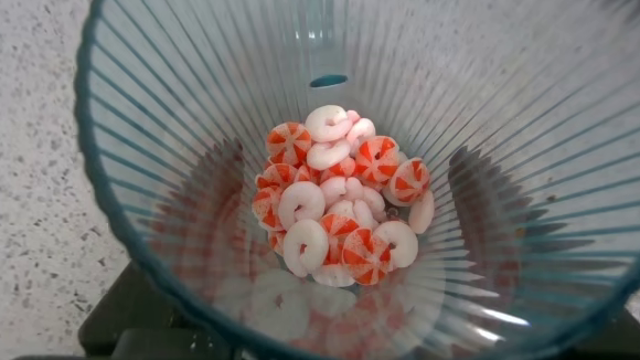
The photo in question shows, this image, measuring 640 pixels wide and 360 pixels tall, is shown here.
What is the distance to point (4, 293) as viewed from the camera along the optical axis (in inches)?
6.03

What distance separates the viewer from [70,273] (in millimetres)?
154

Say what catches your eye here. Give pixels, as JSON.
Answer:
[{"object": "striped discs", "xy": [337, 214]}]

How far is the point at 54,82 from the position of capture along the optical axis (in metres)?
0.182

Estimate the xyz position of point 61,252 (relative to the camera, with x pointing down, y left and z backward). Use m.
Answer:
(0.032, 0.116, -0.157)

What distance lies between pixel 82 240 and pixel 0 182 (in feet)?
0.178

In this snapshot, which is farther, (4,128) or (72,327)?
(4,128)

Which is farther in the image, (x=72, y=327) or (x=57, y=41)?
(x=57, y=41)

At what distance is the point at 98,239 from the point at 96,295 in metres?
0.024

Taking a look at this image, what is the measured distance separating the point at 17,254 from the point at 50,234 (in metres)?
0.016

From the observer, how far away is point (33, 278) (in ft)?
0.506

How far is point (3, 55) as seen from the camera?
0.187 metres

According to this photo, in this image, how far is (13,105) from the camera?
0.179 m

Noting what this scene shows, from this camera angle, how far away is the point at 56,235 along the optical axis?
159 mm

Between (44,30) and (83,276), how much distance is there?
0.140 meters

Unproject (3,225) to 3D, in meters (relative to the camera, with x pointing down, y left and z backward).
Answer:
(0.021, 0.147, -0.161)

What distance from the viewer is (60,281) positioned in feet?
0.504
